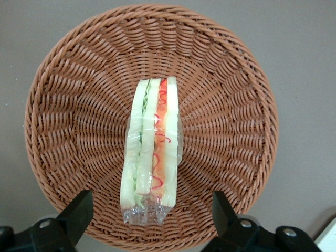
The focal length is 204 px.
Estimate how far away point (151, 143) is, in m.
0.19
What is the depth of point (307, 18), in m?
0.26
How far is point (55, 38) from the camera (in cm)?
26.9
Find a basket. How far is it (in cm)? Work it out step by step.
Position in the image: (73, 79)
Endpoints: (51, 202), (250, 53)
Span in the image = sqrt((250 - 51)^2 + (202 - 53)^2) = 249 px
Real span: about 29.1 cm
Depth = focal length * real span / span in the image = 204 * 29.1 / 249 = 23.8 cm
